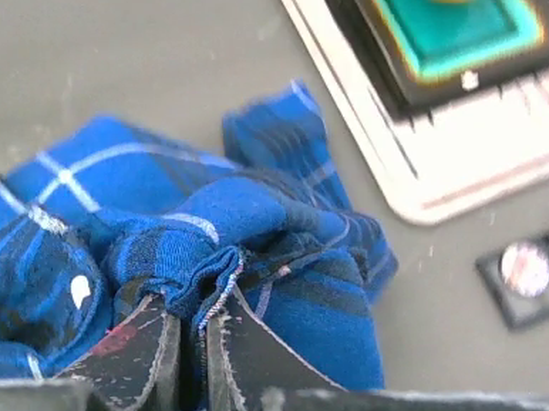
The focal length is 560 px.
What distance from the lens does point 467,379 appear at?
510 mm

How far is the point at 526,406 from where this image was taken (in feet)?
0.118

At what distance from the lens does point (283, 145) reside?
0.502 m

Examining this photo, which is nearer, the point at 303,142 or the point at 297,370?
the point at 297,370

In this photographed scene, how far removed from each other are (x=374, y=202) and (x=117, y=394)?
1.642 feet

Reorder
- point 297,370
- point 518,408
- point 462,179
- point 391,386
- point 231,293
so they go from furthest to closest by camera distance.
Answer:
point 462,179, point 391,386, point 231,293, point 297,370, point 518,408

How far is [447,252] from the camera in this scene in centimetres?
54.8

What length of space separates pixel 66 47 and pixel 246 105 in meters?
0.204

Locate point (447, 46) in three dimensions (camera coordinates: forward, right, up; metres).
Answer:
(0.610, 0.181, 0.169)

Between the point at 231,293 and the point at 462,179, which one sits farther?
the point at 462,179

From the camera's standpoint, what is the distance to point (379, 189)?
56.0 cm

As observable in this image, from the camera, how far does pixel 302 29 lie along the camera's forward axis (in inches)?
24.02

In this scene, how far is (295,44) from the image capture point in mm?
606

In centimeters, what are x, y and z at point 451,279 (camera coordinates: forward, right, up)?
(54.0, 16.3, -6.9)

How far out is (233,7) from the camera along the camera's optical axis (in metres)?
0.612

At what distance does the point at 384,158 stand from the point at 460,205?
0.085m

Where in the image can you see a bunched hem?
[226,211]

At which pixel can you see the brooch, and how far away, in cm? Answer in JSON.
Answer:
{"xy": [525, 268], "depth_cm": 54.6}

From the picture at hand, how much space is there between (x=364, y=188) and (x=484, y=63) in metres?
0.192
